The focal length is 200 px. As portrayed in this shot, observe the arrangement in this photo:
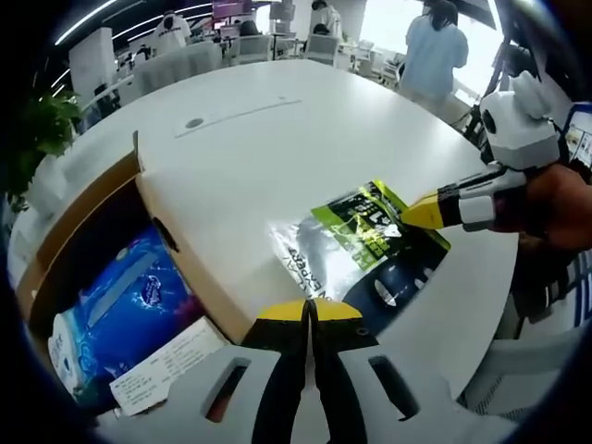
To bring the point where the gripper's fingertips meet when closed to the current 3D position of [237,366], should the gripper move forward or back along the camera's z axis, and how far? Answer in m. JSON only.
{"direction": "back", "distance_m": 0.071}

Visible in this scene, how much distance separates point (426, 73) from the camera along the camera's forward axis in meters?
0.951

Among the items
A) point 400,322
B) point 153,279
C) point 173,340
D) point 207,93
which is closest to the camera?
point 173,340

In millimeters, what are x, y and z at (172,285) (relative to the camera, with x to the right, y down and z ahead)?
(-85, 45, 100)

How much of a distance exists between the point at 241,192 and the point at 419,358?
0.871 ft

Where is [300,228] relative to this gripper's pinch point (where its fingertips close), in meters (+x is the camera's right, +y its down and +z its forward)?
(-0.001, -0.040, 0.029)

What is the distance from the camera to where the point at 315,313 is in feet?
0.311

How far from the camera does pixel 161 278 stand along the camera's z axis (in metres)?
0.101

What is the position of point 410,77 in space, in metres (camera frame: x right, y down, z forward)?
(0.813, -1.062, 1.066)

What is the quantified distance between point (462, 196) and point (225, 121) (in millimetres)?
390

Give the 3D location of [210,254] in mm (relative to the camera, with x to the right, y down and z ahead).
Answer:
(-93, 39, 176)

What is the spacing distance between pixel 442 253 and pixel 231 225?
0.221 m

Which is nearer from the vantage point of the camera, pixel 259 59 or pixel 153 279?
pixel 153 279

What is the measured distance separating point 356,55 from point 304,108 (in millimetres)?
4456

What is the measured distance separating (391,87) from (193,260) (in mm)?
4040

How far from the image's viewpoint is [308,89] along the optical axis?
46.6cm

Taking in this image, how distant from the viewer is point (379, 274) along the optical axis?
0.485ft

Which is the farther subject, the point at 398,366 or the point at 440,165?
the point at 440,165

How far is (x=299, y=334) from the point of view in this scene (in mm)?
76

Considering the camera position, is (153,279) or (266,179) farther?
(266,179)

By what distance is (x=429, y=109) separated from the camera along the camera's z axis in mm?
1163

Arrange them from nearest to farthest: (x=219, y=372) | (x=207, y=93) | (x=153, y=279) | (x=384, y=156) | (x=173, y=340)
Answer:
1. (x=219, y=372)
2. (x=173, y=340)
3. (x=153, y=279)
4. (x=384, y=156)
5. (x=207, y=93)

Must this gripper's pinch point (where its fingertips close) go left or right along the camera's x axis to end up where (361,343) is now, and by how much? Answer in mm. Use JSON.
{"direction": "right", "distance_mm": 26}

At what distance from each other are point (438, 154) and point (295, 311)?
0.415 metres

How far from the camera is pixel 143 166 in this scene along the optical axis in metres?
0.247

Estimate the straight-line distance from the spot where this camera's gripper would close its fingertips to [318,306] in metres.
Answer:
0.028

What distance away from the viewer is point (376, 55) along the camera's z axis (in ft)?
9.984
